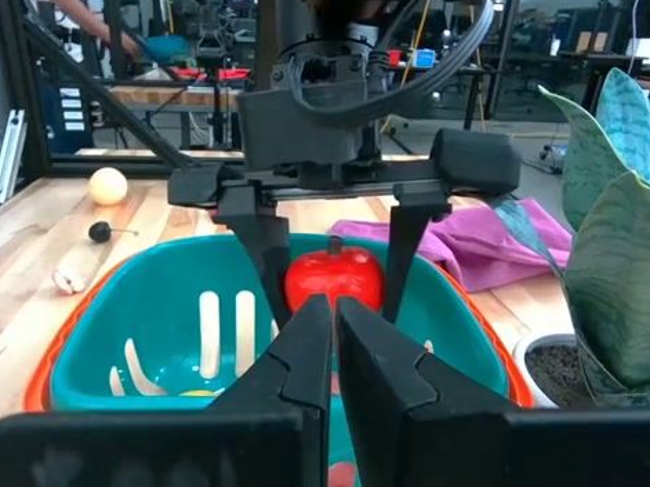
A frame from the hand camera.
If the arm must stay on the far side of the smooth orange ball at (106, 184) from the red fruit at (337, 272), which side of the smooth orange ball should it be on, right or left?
left
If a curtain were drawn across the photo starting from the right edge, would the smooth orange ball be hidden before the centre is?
no
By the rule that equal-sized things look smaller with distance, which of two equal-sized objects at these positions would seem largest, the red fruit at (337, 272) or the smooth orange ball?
the red fruit
